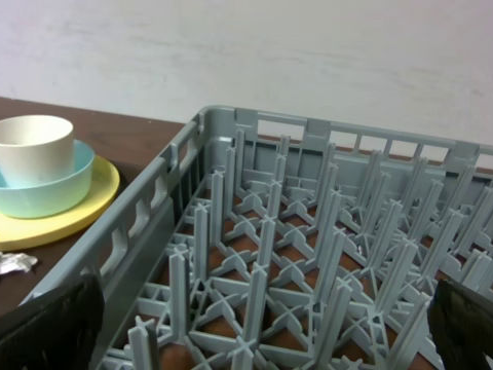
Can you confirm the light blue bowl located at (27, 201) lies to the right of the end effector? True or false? False.
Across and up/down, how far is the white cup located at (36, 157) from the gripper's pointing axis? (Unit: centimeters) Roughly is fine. The sideways and vertical offset from the gripper's axis to the white cup located at (36, 157) is 22 cm to the left and 4 cm down.
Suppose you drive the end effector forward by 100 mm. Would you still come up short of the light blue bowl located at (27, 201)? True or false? True.
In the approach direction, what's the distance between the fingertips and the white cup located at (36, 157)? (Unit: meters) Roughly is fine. About 0.23 m.
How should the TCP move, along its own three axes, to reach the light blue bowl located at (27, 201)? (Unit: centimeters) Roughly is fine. In the end effector's own frame, reaching the light blue bowl located at (27, 201) takes a move of 24 cm to the left, 8 cm down and 22 cm forward.
